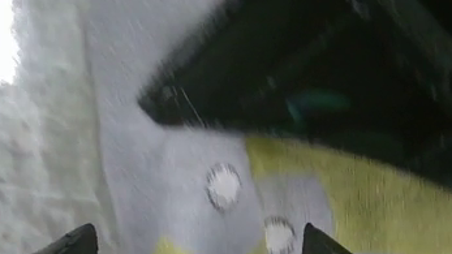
<question>Looking down the gripper's axis, how far ahead of the tips is the towel at (214, 209) (millimeters)? No need to be exact. Answer in a sentence.</question>
<answer>The forward offset of the towel at (214, 209) from the gripper's fingertips along the gripper's pointing direction is 18 mm.</answer>
<question>Lateral offset, tool tip to the towel at (214, 209) (millimeters)? No need to be exact. Answer in a sentence.</question>
<answer>Measured left/right from the fingertips, the towel at (214, 209) sits 5 mm to the right.</answer>
